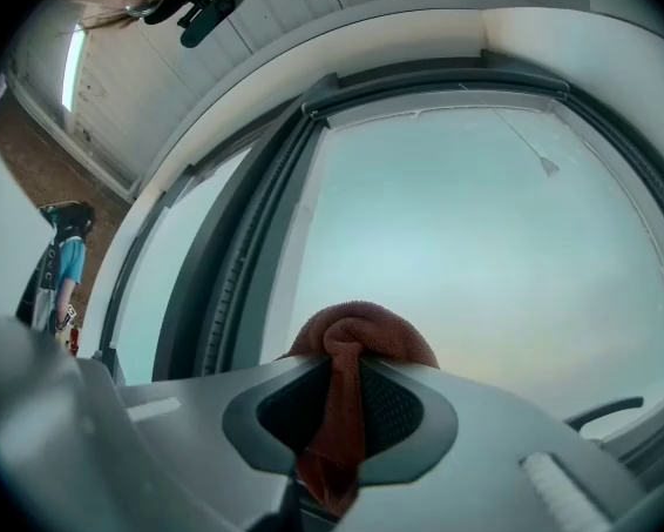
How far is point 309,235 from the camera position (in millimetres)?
316

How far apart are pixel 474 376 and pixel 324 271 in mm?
233

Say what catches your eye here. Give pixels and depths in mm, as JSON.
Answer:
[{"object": "cloth", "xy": [346, 359], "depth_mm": 94}]

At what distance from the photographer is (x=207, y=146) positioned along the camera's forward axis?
128.7 cm

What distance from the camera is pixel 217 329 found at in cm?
20.5

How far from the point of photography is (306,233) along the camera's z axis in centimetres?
32.0

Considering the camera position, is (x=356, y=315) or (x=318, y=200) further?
(x=318, y=200)

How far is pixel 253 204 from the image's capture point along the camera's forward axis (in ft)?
0.93

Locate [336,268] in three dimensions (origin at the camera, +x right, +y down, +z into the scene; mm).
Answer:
(6, 3, 261)

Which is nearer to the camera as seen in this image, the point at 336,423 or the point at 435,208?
the point at 336,423

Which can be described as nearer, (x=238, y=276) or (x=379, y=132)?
(x=238, y=276)

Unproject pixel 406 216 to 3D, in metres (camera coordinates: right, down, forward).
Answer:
(0.112, -0.075, 0.249)

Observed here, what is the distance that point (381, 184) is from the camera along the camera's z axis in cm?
30.0

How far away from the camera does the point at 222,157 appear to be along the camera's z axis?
1.32m

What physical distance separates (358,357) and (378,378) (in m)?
0.02

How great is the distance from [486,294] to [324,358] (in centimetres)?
19.3

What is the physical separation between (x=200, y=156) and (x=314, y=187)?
1.87m

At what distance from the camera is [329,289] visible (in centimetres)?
25.1
